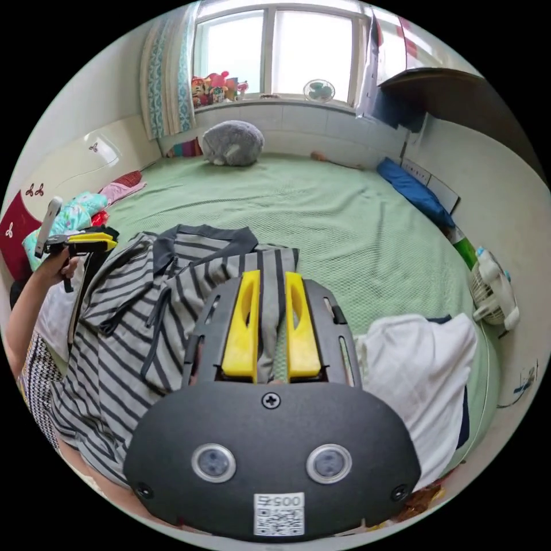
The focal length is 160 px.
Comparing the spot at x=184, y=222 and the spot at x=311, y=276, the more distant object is the spot at x=184, y=222.
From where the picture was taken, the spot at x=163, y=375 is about 16.5 centimeters away.
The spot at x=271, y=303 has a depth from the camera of 24.9 centimeters.
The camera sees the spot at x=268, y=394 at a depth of 4.7 centimeters.
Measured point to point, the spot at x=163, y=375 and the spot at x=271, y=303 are 19.6 centimeters apart.
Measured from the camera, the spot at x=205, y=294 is 25.1 centimeters away.
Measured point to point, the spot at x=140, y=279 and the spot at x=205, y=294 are 19.6 centimeters apart.
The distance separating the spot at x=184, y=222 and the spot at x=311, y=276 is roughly 39.7 centimeters.
